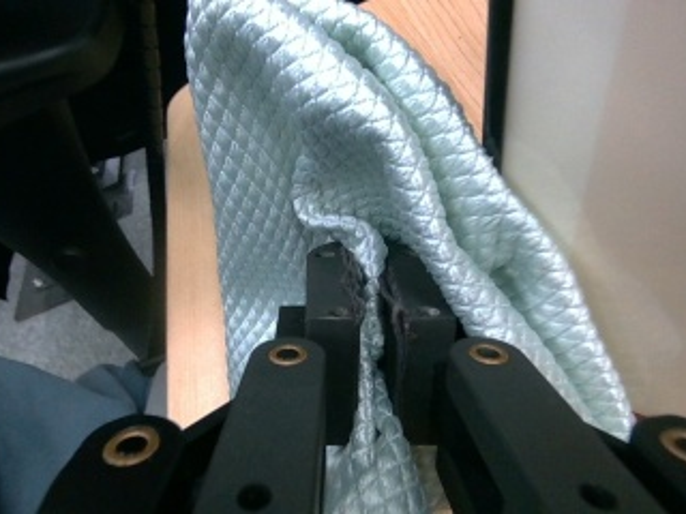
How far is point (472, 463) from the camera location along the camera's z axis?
2.73 inches

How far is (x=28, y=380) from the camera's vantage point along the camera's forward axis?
0.233m

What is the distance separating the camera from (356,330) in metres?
0.079

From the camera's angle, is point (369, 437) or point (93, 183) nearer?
point (369, 437)

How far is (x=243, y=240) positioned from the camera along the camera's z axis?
10.1cm

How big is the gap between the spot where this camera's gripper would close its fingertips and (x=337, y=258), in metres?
0.021

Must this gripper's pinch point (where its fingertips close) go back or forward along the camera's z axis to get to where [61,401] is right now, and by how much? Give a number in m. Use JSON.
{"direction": "forward", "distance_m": 0.107}

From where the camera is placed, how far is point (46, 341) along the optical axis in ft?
3.786

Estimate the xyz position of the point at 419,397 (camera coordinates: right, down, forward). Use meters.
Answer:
(0.013, 0.025, 0.082)

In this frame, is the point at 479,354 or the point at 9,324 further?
the point at 9,324

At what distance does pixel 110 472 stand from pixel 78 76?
0.196m

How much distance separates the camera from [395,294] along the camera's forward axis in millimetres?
86

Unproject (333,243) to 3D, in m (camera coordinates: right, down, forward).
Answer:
(-0.002, -0.003, 0.097)

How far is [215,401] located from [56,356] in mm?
1153

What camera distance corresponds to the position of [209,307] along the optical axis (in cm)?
21.5

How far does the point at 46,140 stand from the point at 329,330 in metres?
0.241

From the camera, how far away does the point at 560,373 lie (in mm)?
91

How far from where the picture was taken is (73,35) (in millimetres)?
191

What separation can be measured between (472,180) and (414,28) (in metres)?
0.241

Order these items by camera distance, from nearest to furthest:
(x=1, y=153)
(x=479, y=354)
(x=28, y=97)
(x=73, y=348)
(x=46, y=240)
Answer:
(x=479, y=354), (x=28, y=97), (x=1, y=153), (x=46, y=240), (x=73, y=348)

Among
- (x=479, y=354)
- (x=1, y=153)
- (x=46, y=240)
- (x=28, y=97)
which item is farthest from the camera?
(x=46, y=240)

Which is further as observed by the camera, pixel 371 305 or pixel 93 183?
pixel 93 183

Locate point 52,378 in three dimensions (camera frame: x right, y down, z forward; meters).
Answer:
(-0.149, 0.062, 0.230)

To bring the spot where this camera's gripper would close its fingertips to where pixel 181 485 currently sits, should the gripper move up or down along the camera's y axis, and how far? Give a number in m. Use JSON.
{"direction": "down", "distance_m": 0.020}

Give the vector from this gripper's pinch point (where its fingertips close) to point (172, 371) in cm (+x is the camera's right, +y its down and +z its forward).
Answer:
(-7.9, 4.2, 9.0)

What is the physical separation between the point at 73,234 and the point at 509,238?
0.958 feet

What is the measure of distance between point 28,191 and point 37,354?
1096 millimetres
